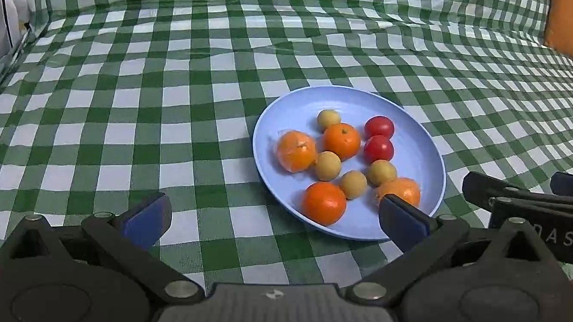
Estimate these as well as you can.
what's the camera-frame offset from the light blue plate at pixel (418, 159) to the small orange fruit at pixel (296, 149) (left/right, up/down, forward/back)?
[A] left 13.9 centimeters, up 1.7 centimeters, back 3.9 centimeters
[B] right 13.9 centimeters, up 1.7 centimeters, back 3.9 centimeters
[A]
Considering only width, is the small orange fruit at pixel (296, 149) narrow enough to pass between fingers opened to 5.3 centimeters?
[A] Yes
[B] No
[A]
